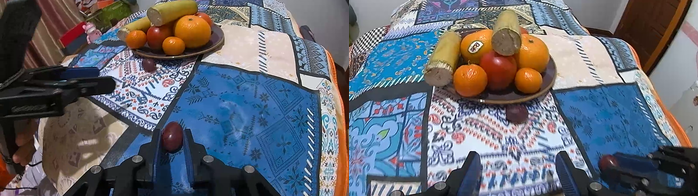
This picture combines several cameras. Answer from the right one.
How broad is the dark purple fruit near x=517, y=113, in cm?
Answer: ~2.6 cm.
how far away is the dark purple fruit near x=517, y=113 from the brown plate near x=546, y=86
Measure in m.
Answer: ~0.065 m.
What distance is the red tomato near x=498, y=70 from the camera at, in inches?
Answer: ~7.0 in.
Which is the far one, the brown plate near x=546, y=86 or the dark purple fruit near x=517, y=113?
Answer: The brown plate.
